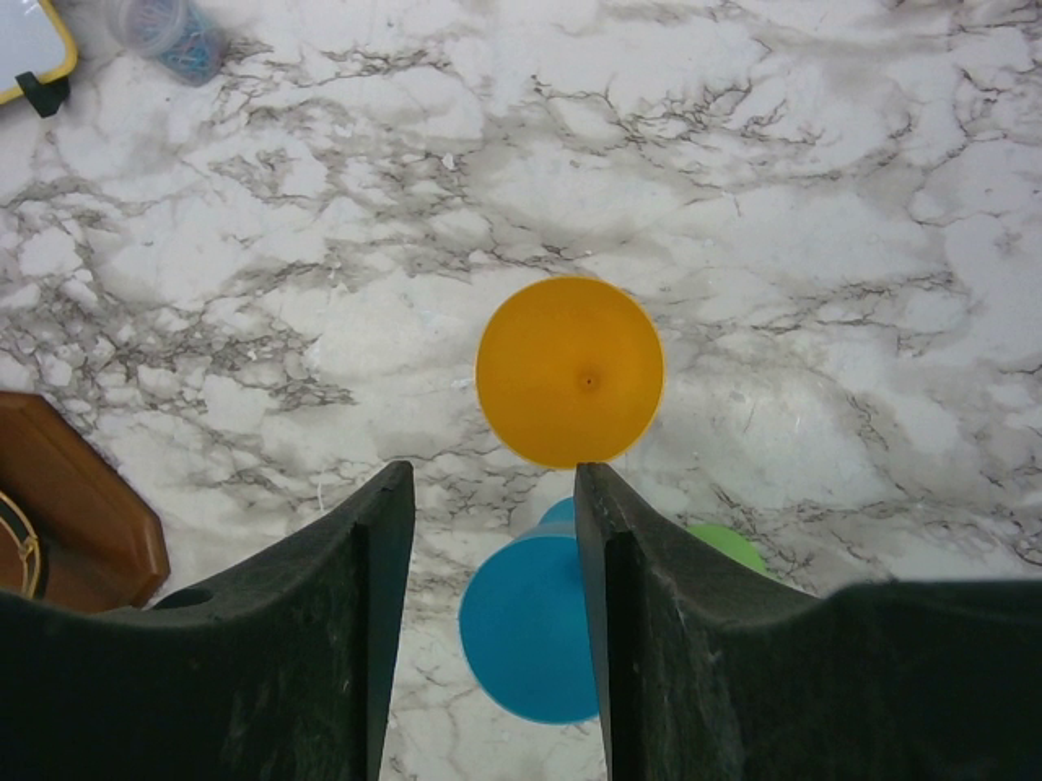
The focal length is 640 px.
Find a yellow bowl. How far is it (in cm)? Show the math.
Location: (570, 353)
Edge pixels: (569, 277), (569, 467)
Size in the image = 467 - 277 = 190 px
Physical size ≈ 8.2 cm
Distance = focal length · physical size / size in the image = 640 · 8.2 / 190 = 27.6 cm
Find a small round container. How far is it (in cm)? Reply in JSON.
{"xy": [171, 33], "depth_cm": 44.5}
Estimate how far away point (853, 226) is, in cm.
41.0
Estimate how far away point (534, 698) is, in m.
0.274
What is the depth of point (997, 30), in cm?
39.8
